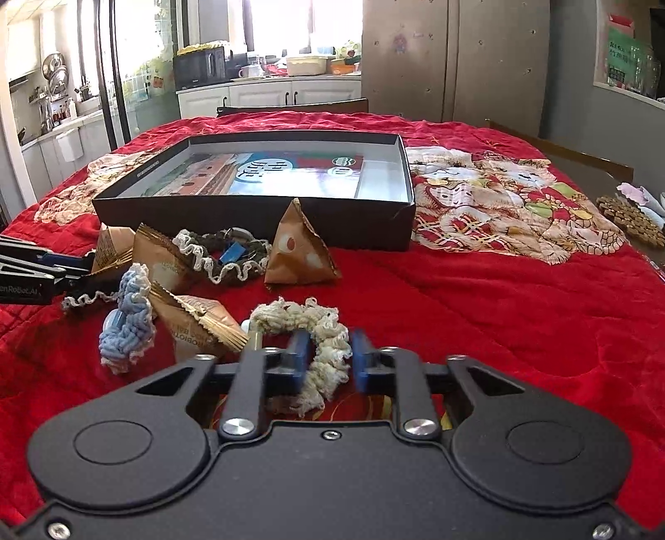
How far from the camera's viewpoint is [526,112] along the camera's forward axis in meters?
1.148

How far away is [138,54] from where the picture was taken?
1.465 metres

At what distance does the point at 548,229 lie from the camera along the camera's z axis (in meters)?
0.268

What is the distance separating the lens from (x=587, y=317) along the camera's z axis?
0.553 ft

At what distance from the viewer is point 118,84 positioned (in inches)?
53.36

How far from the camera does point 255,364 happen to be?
84 mm

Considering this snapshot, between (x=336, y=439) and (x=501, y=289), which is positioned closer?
(x=336, y=439)

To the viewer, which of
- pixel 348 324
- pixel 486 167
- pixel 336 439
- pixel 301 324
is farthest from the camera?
pixel 486 167

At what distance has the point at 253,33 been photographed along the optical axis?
1880 millimetres

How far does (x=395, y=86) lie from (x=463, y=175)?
1.141m

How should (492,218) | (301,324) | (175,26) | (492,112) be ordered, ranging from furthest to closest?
(175,26) → (492,112) → (492,218) → (301,324)

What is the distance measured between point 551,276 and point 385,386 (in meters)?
0.203

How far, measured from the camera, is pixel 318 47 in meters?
1.811

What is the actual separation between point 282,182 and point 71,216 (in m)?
0.315

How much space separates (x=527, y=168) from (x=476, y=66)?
1.082 metres

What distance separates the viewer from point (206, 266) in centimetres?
18.8

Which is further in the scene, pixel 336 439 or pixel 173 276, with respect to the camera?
pixel 173 276

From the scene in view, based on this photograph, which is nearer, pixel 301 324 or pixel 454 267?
pixel 301 324

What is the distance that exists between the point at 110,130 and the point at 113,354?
203.6 cm

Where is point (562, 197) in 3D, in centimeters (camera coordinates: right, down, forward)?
(31.5, -8.7, 32.7)

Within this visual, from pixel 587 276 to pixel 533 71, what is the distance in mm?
1426

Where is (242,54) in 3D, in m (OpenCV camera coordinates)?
(-0.631, -1.483, 1.800)

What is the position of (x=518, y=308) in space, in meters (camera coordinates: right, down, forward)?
(0.128, 0.032, 0.181)
